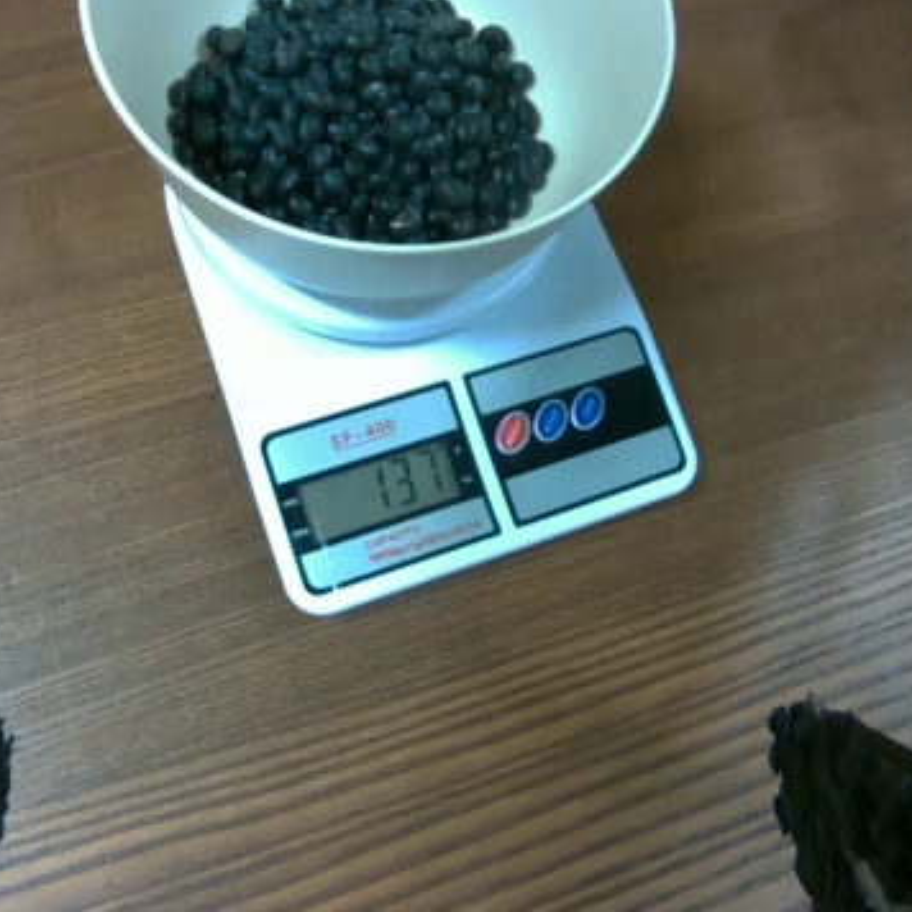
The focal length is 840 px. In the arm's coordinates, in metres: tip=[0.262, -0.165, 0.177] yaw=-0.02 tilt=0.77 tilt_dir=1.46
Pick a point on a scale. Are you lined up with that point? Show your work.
Scale: at (457, 423)
Going straight down, the gripper lands at: (356, 728)
Offset right in the picture ≈ 0.031 m
Offset up in the picture ≈ 0.100 m
Picture right, in the arm's axes = (cos(yaw), sin(yaw)) = (cos(-0.02), sin(-0.02)) = (1.000, -0.020)
Picture up, in the arm's axes = (-sin(yaw), cos(yaw)) = (0.020, 1.000)
Move = offset right × picture right + offset up × picture up = 0.031 × (1.000, -0.020) + 0.100 × (0.020, 1.000) = (0.033, 0.099) m
Goal = tip + move = (0.262, -0.165) + (0.033, 0.099) = (0.295, -0.066) m
Distance to move = √(0.033² + 0.099²) = 0.104 m
Lined up (within 0.02 m)? 0.104 ≥ 0.02, so no
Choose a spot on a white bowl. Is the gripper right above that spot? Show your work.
White bowl: at (595, 39)
Going straight down, the gripper lands at: (356, 728)
Offset right in the picture ≈ 0.072 m
Offset up in the picture ≈ 0.218 m
Picture right, in the arm's axes = (cos(yaw), sin(yaw)) = (cos(-0.02), sin(-0.02)) = (1.000, -0.020)
Picture up, in the arm's axes = (-sin(yaw), cos(yaw)) = (0.020, 1.000)
Move = offset right × picture right + offset up × picture up = 0.072 × (1.000, -0.020) + 0.218 × (0.020, 1.000) = (0.076, 0.217) m
Goal = tip + move = (0.262, -0.165) + (0.076, 0.217) = (0.338, 0.052) m
Distance to move = √(0.076² + 0.217²) = 0.230 m
Lined up (within 0.02 m)? 0.230 ≥ 0.02, so no
